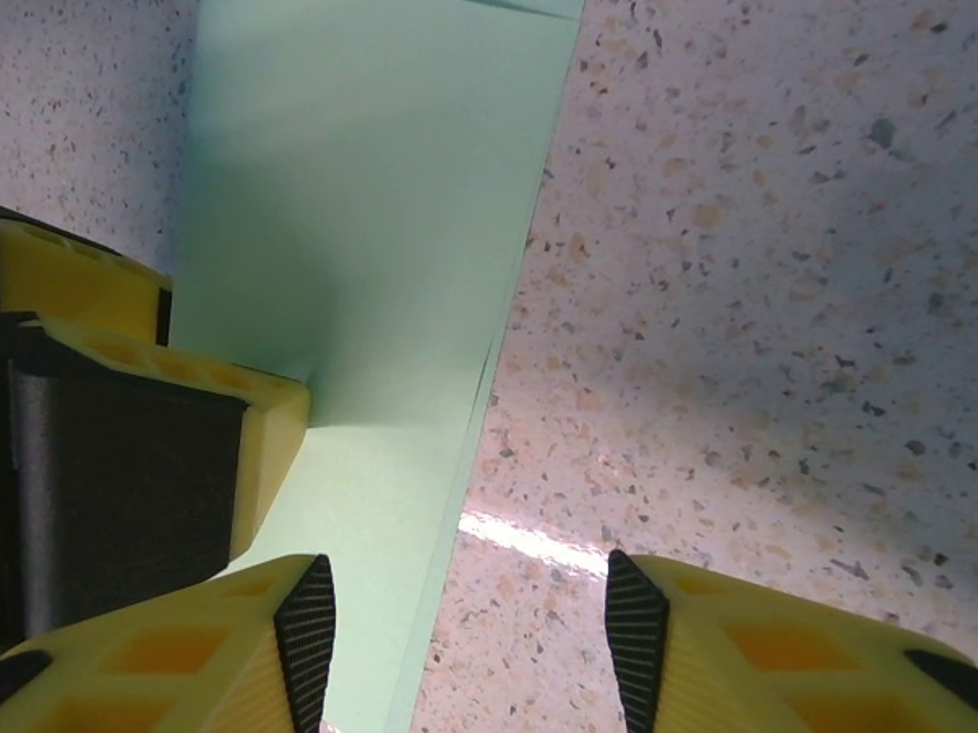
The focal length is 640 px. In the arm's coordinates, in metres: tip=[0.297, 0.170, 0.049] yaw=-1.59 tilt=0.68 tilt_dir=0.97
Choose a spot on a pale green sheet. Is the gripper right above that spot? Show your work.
Pale green sheet: pixel (373, 117)
Going straight down, the gripper lands at: (587, 502)
Error right in the picture ≈ -0.053 m
Error up in the picture ≈ 0.082 m
Picture right, in the arm's axes = (cos(yaw), sin(yaw)) = (cos(-1.59), sin(-1.59)) = (-0.019, -1.000)
Picture up, in the arm's axes = (-sin(yaw), cos(yaw)) = (1.000, -0.019)
Move = error right × picture right + error up × picture up = -0.053 × (-0.019, -1.000) + 0.082 × (1.000, -0.019) = (0.083, 0.051) m
Goal = tip + move = (0.297, 0.170) + (0.083, 0.051) = (0.380, 0.221) m
Distance to move = √(0.083² + 0.051²) = 0.097 m
Lined up (within 0.02 m)? 0.097 ≥ 0.02, so no
